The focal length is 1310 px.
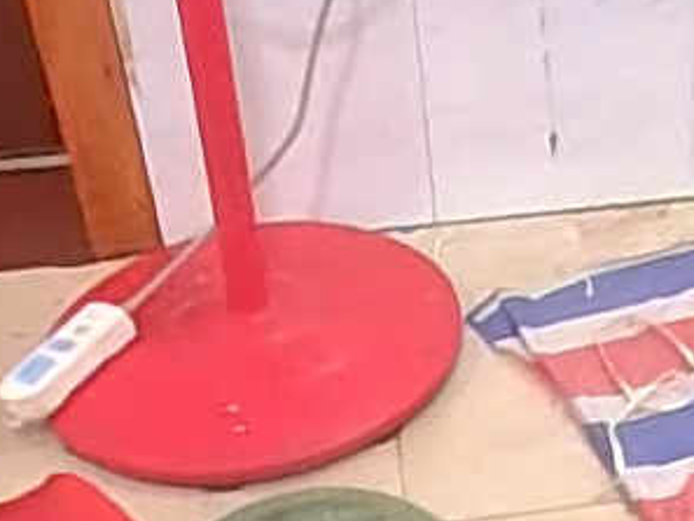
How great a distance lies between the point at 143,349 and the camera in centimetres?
148.9

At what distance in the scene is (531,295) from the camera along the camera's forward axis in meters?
1.518

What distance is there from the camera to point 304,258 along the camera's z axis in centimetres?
167.5

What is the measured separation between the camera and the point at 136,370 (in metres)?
1.491

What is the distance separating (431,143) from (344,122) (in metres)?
0.111

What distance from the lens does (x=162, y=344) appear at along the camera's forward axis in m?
1.489

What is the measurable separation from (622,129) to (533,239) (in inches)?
7.39

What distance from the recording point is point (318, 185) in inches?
67.70

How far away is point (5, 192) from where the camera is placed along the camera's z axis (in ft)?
7.205

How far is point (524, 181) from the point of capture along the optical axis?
1640 millimetres

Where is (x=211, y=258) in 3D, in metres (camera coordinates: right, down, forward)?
(-0.143, -0.003, 1.488)

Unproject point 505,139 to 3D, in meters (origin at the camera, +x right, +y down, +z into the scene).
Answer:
(0.196, -0.151, 1.620)

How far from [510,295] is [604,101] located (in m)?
0.272

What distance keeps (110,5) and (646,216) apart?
0.713 metres

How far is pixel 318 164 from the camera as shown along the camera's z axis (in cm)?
169.2

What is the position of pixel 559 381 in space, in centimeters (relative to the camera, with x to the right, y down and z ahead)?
(22.1, 12.7, 135.8)
